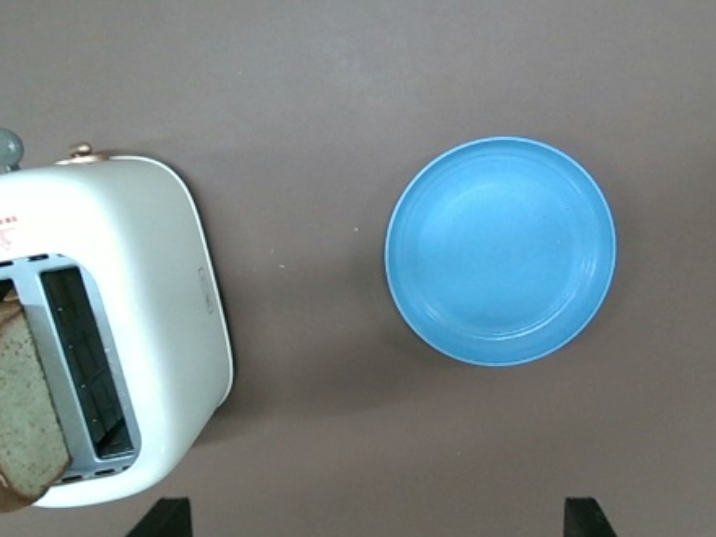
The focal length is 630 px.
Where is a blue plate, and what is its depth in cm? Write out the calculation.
Pixel: (500, 236)
Endpoints: (386, 251), (615, 251)
Size in pixels = 615 - 386 = 229 px
Actual size ≈ 19.8 cm
Distance = focal length · actual size / size in pixels = 630 · 19.8 / 229 = 54.5 cm
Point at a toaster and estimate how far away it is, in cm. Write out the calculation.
Pixel: (95, 236)
Endpoints: (37, 168), (128, 494)
Size in pixels = √((128 - 37)² + (494 - 168)²) = 338 px
Actual size ≈ 21.7 cm
Distance = focal length · actual size / size in pixels = 630 · 21.7 / 338 = 40.4 cm
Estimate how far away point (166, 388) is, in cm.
41.3
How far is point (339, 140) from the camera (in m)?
0.533
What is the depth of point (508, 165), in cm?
53.5
